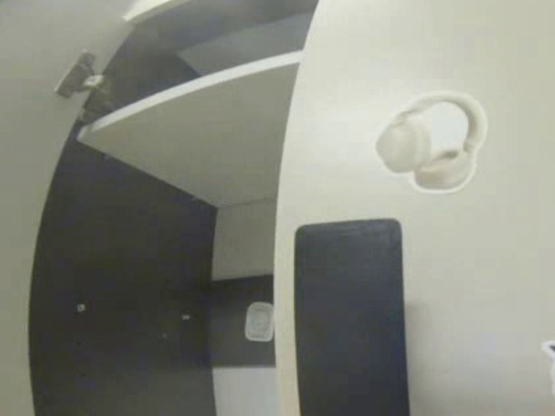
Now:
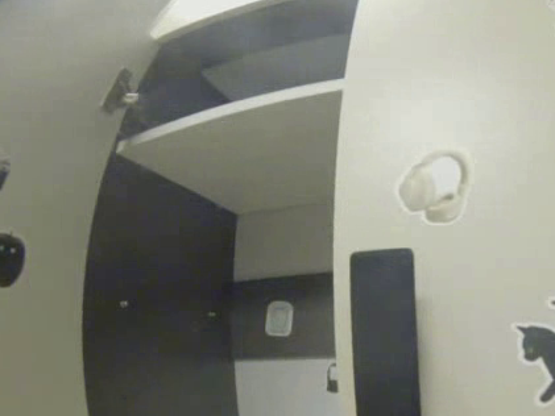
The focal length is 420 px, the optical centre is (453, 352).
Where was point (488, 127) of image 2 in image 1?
[496, 76]
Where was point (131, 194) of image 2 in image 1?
[91, 186]
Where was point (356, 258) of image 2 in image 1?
[310, 230]
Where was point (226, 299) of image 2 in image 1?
[202, 300]
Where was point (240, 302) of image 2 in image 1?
[218, 303]
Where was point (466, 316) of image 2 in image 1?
[469, 317]
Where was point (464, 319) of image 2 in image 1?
[467, 321]
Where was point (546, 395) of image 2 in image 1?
out of view
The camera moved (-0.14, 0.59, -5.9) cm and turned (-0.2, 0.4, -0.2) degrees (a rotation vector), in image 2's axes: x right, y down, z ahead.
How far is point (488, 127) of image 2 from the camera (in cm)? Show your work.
Match in image 1: (496, 76)
Lens distortion: too large to triangulate
Estimated depth ≈ 20.7 cm
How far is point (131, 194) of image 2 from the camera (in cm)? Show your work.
Match in image 1: (91, 186)
Lens distortion: too large to triangulate
Estimated depth ≈ 28.5 cm
